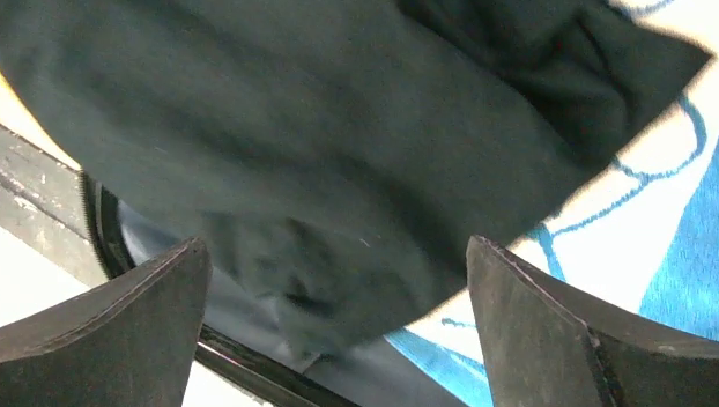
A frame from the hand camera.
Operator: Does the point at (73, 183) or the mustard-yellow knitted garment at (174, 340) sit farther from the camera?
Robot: mustard-yellow knitted garment not found
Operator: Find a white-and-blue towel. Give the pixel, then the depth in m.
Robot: (709, 180), 0.237 meters
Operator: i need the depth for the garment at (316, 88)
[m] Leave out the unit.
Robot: 0.217
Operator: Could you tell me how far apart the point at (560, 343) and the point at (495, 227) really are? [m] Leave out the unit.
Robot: 0.158
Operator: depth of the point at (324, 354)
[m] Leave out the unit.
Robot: 0.302
